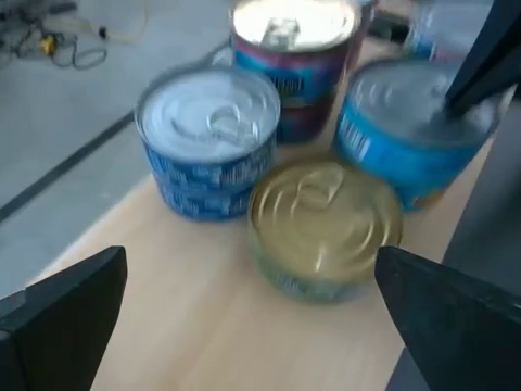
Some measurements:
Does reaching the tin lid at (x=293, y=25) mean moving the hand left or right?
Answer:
right
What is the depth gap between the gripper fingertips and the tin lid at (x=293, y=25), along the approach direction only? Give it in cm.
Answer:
14.9
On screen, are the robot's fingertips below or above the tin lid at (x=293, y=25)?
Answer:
below
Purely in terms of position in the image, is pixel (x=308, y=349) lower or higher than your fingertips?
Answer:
lower
